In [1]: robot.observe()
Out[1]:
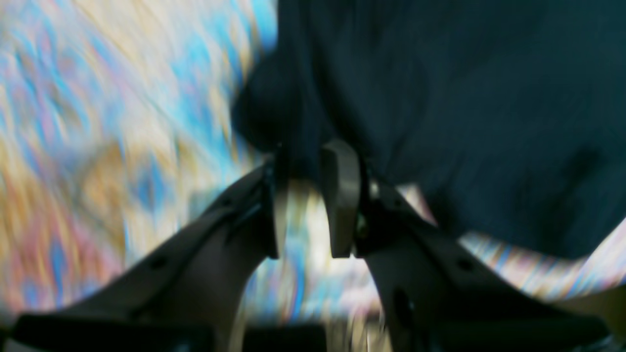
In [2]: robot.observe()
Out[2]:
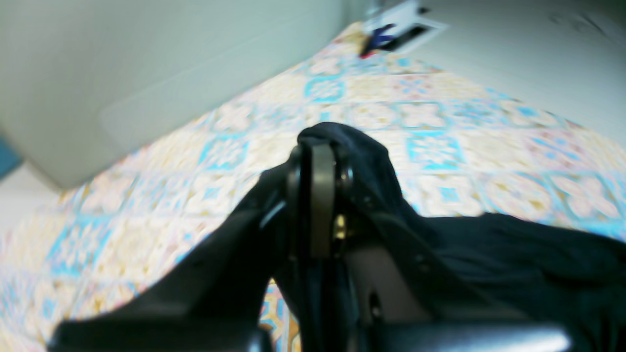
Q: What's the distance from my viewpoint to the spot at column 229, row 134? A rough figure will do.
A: 20 inches
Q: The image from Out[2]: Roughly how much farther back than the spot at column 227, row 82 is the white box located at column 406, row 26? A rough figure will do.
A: 8 inches
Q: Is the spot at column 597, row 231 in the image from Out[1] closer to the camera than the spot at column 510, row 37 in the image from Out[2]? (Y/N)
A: Y
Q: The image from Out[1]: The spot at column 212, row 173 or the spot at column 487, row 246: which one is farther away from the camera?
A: The spot at column 487, row 246
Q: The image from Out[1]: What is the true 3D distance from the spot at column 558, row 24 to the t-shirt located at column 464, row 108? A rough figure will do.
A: 4 inches
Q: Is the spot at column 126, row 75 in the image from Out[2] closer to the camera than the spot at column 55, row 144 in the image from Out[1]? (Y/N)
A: N
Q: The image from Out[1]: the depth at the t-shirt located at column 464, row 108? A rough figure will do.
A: 8 inches
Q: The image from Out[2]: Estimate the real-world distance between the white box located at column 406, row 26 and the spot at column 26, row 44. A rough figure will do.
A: 31 inches
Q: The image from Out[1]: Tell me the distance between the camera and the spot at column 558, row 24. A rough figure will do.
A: 8 inches
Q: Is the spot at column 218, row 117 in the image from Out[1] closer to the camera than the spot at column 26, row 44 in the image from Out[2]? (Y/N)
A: Y
